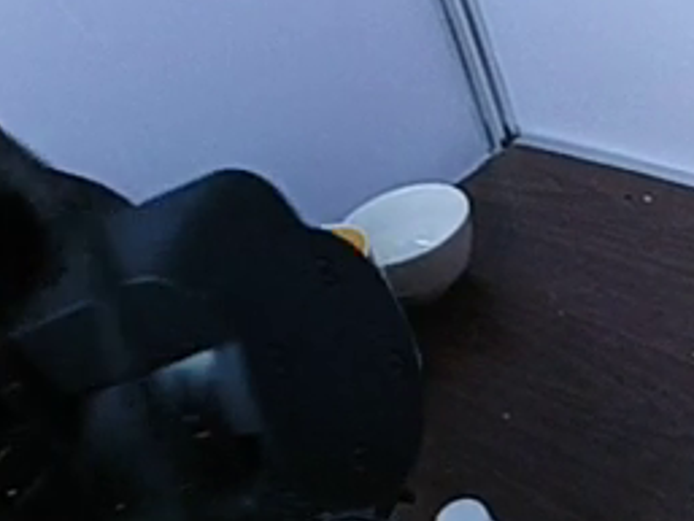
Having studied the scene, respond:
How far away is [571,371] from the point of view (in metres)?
0.63

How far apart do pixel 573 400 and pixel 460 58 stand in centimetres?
46.9

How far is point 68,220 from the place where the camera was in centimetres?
21.1

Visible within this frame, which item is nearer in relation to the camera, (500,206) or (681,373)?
(681,373)

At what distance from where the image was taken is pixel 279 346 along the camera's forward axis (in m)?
0.17

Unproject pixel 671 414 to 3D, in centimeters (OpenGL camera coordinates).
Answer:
(20.8, -9.6, -55.6)

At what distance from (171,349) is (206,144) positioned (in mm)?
657

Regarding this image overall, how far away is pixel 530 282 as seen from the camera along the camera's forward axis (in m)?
0.73

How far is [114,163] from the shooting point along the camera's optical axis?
767mm

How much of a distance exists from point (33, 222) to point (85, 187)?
0.073 ft

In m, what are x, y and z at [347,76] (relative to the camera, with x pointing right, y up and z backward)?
(-0.001, 0.178, -0.882)

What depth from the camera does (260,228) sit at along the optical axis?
174 millimetres

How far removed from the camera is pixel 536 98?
3.023 ft

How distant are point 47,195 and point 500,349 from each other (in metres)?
0.51

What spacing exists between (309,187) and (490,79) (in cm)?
23.4

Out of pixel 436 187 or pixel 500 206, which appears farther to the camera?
pixel 500 206

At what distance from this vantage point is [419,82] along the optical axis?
0.93 m

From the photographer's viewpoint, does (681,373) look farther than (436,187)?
No

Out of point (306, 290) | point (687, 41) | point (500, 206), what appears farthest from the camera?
point (500, 206)

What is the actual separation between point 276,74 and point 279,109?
0.03m

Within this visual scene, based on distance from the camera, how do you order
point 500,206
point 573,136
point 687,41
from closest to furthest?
point 687,41 → point 500,206 → point 573,136

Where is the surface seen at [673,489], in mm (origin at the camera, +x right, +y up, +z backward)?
(194, -134, -507)

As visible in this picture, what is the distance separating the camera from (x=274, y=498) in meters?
0.17
